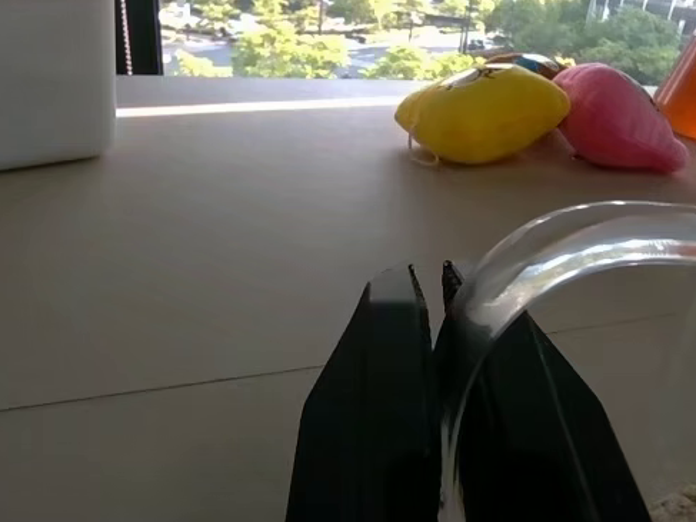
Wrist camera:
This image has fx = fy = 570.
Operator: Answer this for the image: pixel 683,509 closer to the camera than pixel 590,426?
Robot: no
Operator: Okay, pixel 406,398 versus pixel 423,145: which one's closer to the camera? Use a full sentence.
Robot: Measured from the camera, the closer of pixel 406,398 and pixel 423,145 is pixel 406,398.
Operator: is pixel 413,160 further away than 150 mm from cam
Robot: yes
